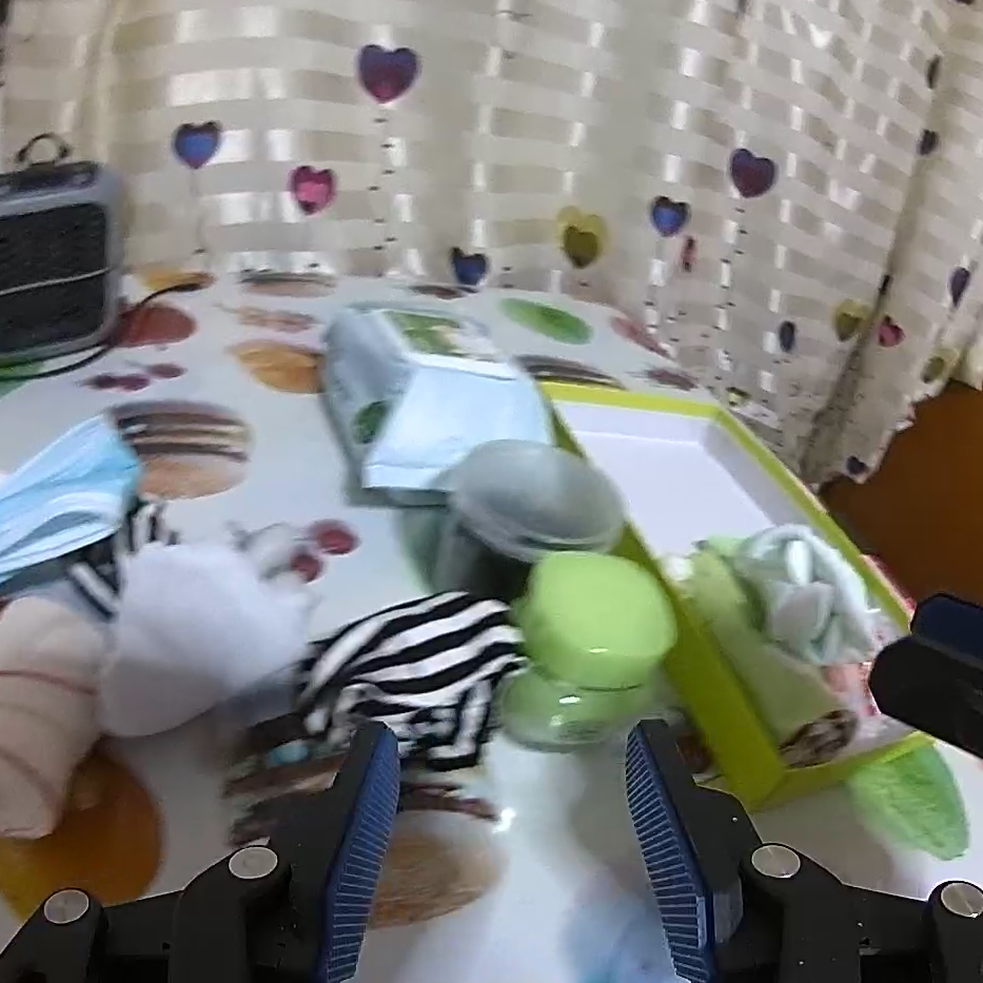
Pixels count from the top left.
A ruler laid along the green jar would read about 2.7in.
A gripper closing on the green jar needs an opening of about 1.7in.
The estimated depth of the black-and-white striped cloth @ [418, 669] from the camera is 7.9in.
